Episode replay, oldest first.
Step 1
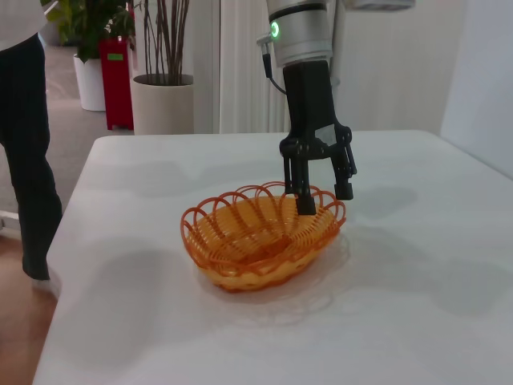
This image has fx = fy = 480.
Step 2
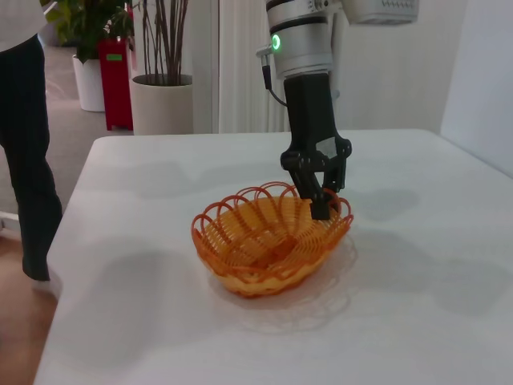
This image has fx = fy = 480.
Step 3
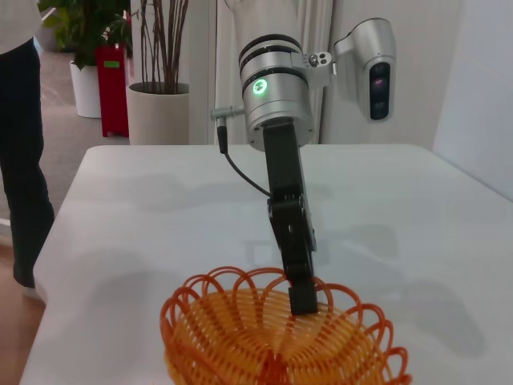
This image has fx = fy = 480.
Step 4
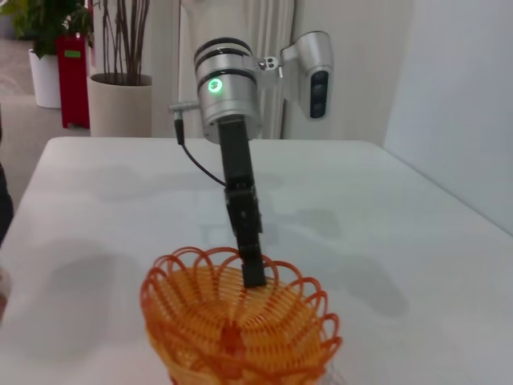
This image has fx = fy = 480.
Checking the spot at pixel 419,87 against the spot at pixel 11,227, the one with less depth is the spot at pixel 11,227.
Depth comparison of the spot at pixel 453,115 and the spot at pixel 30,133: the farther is the spot at pixel 30,133.
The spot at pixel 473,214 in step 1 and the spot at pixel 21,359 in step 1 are 123.9 cm apart.
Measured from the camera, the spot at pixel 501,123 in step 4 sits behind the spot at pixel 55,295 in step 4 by 21.8 cm.
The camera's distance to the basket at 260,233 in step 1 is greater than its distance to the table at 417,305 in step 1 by 9.1 cm.
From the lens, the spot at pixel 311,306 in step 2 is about 41.1 cm away.
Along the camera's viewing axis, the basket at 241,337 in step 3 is 33.8 cm out.
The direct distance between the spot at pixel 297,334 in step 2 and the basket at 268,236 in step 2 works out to 14.4 cm.
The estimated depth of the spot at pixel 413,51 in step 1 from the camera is 103.6 cm.
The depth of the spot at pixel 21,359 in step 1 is 132.5 cm.
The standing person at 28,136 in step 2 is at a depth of 137.3 cm.
